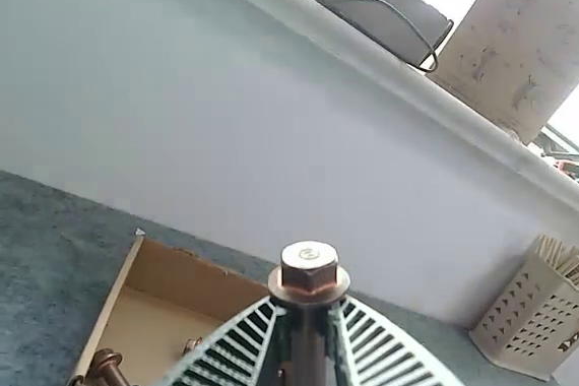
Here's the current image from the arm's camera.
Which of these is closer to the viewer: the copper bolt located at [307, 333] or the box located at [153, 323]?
the copper bolt
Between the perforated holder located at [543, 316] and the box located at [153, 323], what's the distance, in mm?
Straight line: 459 mm.
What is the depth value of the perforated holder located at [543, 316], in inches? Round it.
Somewhere near 23 in.
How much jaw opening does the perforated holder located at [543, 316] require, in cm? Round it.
12 cm
